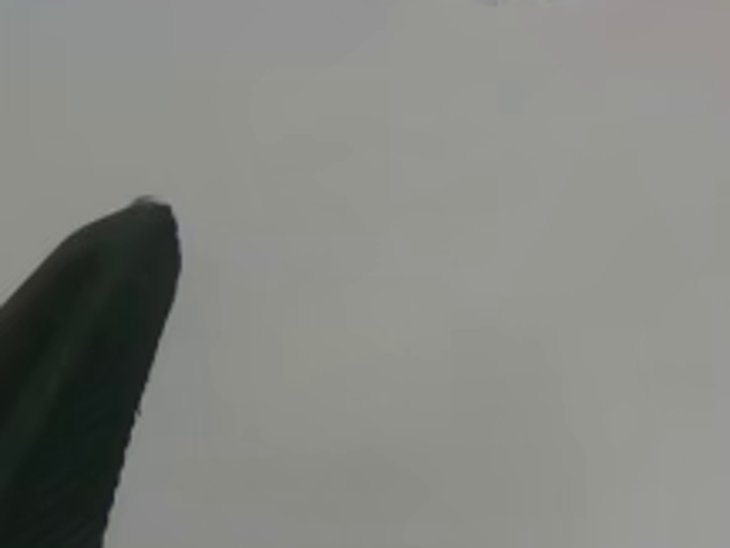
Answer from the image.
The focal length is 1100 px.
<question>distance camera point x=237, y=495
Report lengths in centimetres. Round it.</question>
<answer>Approximately 27 centimetres.</answer>
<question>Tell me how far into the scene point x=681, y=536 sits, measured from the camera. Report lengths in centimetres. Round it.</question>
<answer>Approximately 25 centimetres.</answer>
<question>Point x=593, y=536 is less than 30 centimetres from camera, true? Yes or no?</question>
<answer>Yes.</answer>
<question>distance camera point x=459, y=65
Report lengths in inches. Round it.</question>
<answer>Approximately 16 inches.</answer>
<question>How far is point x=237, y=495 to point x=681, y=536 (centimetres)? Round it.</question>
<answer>Approximately 11 centimetres.</answer>
